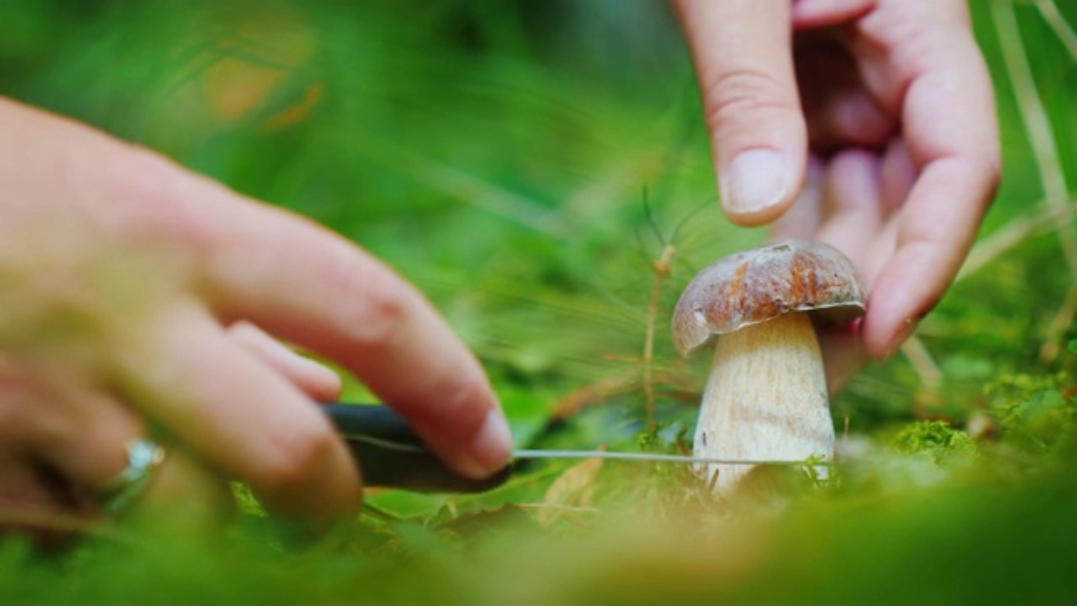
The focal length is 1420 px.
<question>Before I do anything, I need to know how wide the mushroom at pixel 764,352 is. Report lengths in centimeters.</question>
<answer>3.5 centimeters</answer>
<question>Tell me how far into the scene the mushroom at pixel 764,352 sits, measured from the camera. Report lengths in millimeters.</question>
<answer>338 millimeters</answer>
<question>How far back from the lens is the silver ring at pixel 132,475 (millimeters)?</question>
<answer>243 millimeters</answer>
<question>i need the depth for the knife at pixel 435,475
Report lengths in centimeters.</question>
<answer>27.8 centimeters</answer>
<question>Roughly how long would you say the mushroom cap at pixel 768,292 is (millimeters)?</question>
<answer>43 millimeters</answer>
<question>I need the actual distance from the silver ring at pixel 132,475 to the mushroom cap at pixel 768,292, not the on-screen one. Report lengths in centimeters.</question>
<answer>14.5 centimeters</answer>
